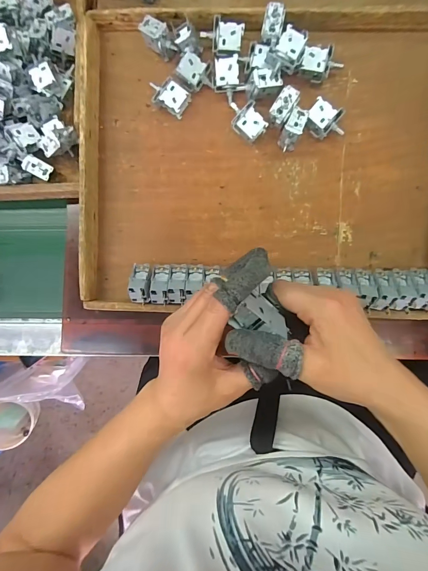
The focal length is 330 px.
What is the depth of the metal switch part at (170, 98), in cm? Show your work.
Edges: (149, 83), (187, 107)
Physical span ≈ 6.1 cm
Span in pixels = sqrt((187 - 149)^2 + (107 - 83)^2) = 45 px
Distance from the camera = focal length * physical span / span in pixels = 330 * 6.1 / 45 = 44.7 cm
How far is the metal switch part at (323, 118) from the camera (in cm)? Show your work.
Edges: (321, 96), (321, 139)
Physical span ≈ 5.8 cm
Span in pixels = 139 - 96 = 43 px
Distance from the camera = focal length * physical span / span in pixels = 330 * 5.8 / 43 = 44.5 cm
